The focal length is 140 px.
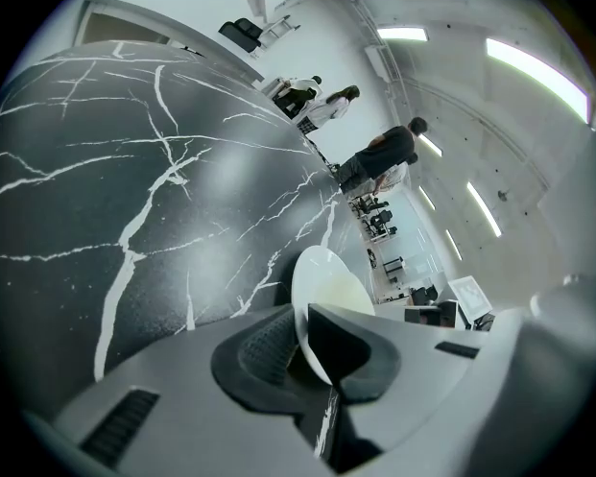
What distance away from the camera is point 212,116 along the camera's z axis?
137 millimetres

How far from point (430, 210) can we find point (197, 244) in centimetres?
675.7

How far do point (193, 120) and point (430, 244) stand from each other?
6.704 metres

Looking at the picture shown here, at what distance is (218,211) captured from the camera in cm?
10.4

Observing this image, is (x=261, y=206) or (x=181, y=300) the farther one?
(x=261, y=206)

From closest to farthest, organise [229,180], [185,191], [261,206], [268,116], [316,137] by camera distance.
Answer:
[185,191] → [229,180] → [261,206] → [268,116] → [316,137]

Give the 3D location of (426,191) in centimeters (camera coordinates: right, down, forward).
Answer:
(515.6, -189.0, 453.9)

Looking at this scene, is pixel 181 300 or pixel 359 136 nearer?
pixel 181 300

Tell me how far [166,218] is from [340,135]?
5.118 metres

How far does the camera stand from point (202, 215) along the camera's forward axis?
0.093 meters

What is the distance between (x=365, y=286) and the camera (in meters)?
0.303

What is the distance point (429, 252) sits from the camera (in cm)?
440.4

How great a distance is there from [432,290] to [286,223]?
2.859m

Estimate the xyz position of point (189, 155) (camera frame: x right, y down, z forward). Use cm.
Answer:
(-9.3, -7.1, 9.8)

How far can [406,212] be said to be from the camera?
15.832 feet

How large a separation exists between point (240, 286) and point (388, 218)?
5875mm

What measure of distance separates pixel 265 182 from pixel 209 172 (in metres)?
0.070

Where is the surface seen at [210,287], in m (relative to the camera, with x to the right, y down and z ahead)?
(-0.053, 0.030, 0.078)

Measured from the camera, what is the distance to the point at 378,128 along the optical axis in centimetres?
360.2

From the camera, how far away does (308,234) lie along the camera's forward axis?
19.6 cm

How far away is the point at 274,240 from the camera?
14.0 centimetres

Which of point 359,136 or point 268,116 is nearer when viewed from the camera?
point 268,116

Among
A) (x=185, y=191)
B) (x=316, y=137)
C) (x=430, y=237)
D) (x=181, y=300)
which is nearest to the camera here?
(x=181, y=300)
